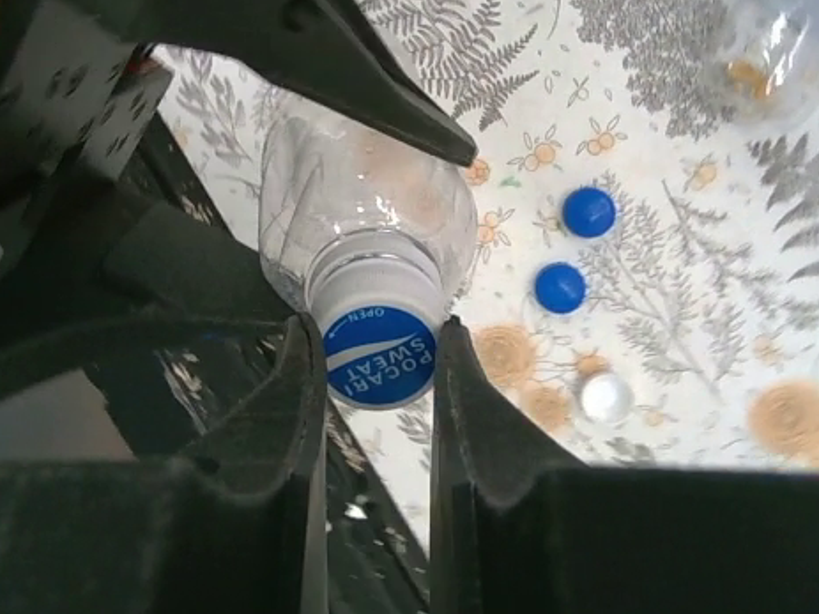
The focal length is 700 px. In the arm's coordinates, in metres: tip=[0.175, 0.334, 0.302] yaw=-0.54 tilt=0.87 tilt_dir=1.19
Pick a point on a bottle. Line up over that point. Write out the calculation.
Bottle: at (780, 46)
Going straight down, the gripper lands at: (479, 271)
Offset right in the image ≈ 0.167 m
Offset up in the image ≈ 0.127 m
Image right, in the arm's axes = (cos(yaw), sin(yaw)) = (cos(-0.54), sin(-0.54)) = (0.858, -0.514)
Image up, in the arm's axes = (-sin(yaw), cos(yaw)) = (0.514, 0.858)
Move = offset right * image right + offset up * image up = 0.167 * (0.858, -0.514) + 0.127 * (0.514, 0.858) = (0.209, 0.023) m
Target = tip + move = (0.175, 0.334) + (0.209, 0.023) = (0.384, 0.357) m
Length of the move = sqrt(0.209^2 + 0.023^2) = 0.210 m
Already lined up (within 0.02 m)? 0.210 >= 0.02, so no
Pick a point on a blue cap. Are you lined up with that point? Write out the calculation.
Blue cap: at (561, 289)
Going straight down, the gripper lands at: (479, 271)
Offset right in the image ≈ 0.049 m
Offset up in the image ≈ -0.010 m
Image right, in the arm's axes = (cos(yaw), sin(yaw)) = (cos(-0.54), sin(-0.54)) = (0.858, -0.514)
Image up, in the arm's axes = (-sin(yaw), cos(yaw)) = (0.514, 0.858)
Move = offset right * image right + offset up * image up = 0.049 * (0.858, -0.514) + (-0.010) * (0.514, 0.858) = (0.037, -0.034) m
Target = tip + move = (0.175, 0.334) + (0.037, -0.034) = (0.212, 0.300) m
Length of the move = sqrt(0.037^2 + (-0.034)^2) = 0.050 m
Lined up (within 0.02 m)? 0.050 >= 0.02, so no
